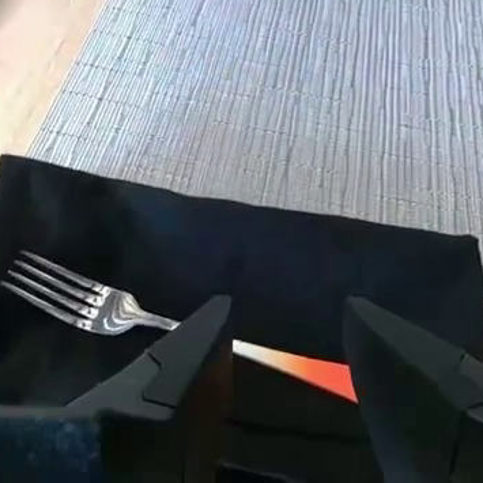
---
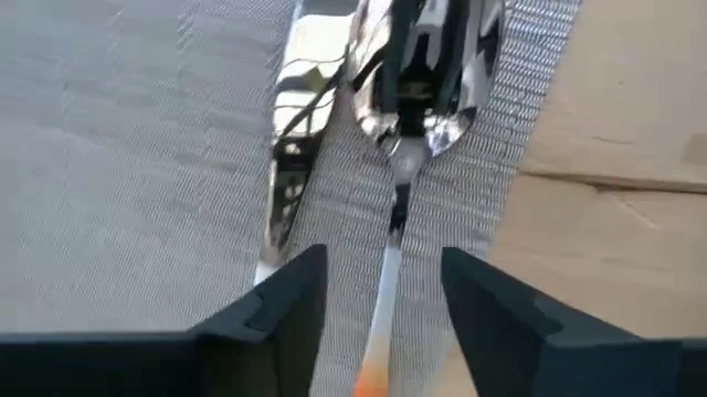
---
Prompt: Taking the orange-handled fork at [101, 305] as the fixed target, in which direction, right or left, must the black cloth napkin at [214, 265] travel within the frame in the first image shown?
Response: Left.

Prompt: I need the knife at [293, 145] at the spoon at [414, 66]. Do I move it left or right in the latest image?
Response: Right.

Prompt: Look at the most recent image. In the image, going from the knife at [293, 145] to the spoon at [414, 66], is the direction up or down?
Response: Up.

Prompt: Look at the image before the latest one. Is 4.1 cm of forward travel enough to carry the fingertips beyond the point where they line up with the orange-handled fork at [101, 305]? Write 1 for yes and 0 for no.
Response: 0

